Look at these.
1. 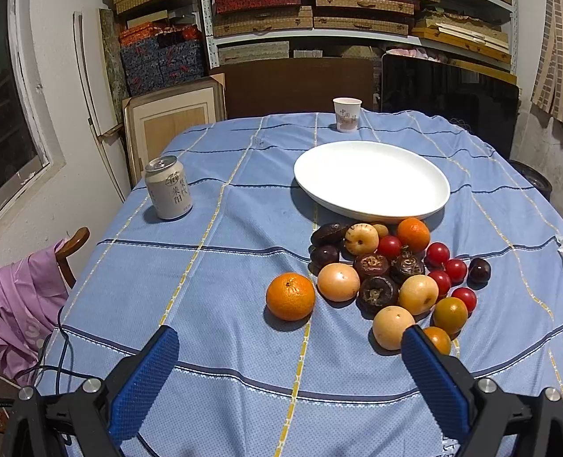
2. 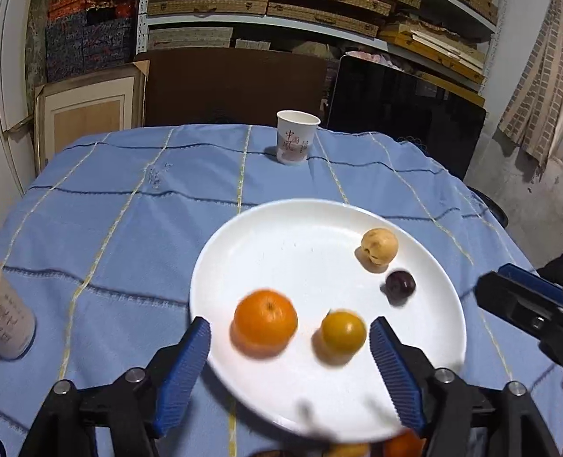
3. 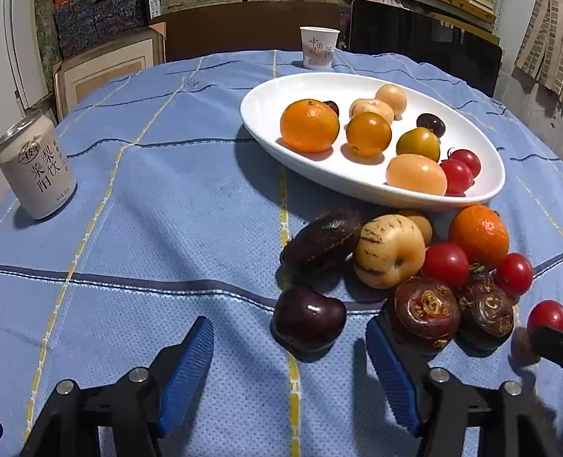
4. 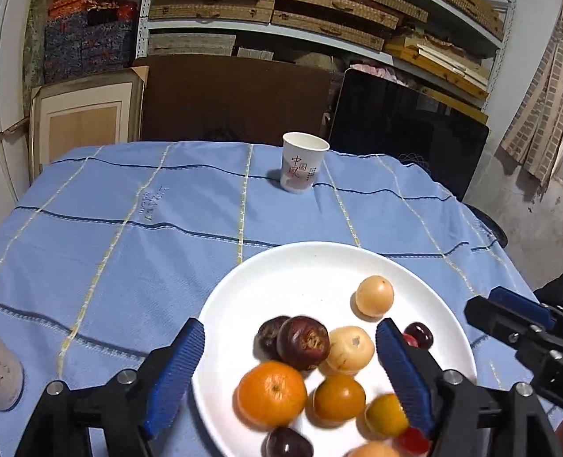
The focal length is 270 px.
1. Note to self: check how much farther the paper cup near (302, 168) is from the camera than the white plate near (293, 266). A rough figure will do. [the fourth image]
13 centimeters.
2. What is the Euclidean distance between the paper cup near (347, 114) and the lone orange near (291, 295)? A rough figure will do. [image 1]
54 centimeters.
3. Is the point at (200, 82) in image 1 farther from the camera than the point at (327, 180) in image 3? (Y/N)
Y.
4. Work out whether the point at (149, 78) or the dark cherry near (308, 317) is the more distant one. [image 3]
The point at (149, 78).
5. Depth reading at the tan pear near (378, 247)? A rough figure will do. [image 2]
27 centimeters.
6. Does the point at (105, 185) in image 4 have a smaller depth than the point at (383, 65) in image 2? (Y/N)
Y.
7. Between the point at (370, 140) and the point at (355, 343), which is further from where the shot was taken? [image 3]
The point at (370, 140).
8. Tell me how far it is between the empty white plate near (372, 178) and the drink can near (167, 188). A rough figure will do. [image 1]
34 centimeters.
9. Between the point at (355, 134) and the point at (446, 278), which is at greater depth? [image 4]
The point at (355, 134).
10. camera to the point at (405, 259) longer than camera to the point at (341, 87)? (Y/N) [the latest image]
N.
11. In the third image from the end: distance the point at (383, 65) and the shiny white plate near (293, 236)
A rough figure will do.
116 centimeters.
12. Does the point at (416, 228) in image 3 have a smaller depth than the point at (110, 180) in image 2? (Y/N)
Y.
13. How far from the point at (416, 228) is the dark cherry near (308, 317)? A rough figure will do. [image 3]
7 centimeters.
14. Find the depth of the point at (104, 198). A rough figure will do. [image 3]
20 centimeters.
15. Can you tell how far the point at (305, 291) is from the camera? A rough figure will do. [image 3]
11 centimeters.
